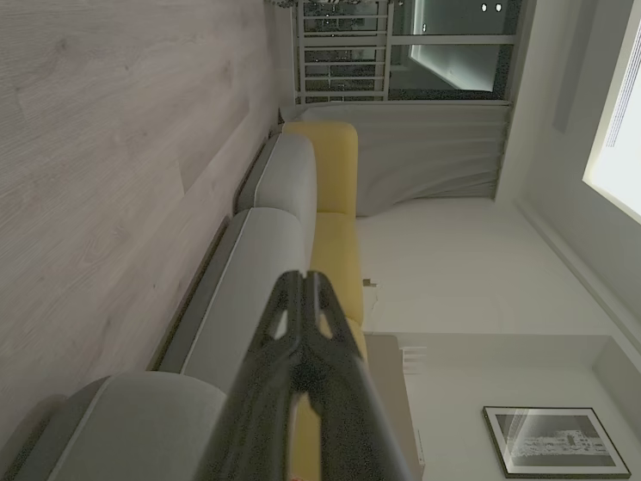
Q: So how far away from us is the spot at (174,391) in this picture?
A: 0.71 m.
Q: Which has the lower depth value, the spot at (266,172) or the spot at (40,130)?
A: The spot at (40,130).
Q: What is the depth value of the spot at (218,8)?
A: 1.78 m.
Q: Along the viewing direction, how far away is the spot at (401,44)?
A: 3.83 m.
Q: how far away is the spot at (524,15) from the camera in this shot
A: 3.60 m.
